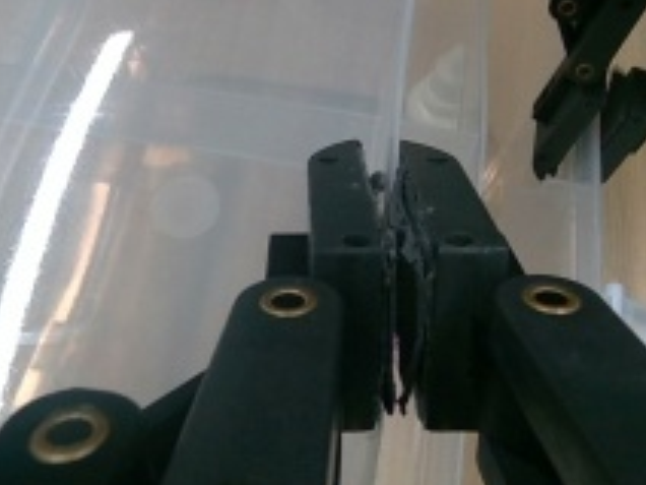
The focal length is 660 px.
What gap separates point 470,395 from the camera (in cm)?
8.9

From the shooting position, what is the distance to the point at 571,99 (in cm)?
19.2

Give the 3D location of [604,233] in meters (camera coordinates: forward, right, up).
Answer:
(0.302, 0.129, 0.004)

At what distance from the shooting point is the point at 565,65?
0.622ft

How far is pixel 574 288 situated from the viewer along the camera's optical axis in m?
0.08

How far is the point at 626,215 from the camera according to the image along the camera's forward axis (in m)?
0.31

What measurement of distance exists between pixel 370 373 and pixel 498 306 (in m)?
0.02

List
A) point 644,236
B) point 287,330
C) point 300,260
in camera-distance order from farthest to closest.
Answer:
1. point 644,236
2. point 300,260
3. point 287,330

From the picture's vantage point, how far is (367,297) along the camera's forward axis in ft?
0.28

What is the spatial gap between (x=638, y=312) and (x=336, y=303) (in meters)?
0.17

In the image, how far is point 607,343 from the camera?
0.230ft

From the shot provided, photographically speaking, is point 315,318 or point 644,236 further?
point 644,236

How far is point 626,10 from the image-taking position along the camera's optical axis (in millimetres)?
162

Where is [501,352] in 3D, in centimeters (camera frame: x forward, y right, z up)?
(7.6, 2.0, -1.3)

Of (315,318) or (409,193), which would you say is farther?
(409,193)

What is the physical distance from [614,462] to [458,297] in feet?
0.11

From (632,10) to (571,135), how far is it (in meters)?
0.05

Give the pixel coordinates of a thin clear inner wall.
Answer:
(412, 28)
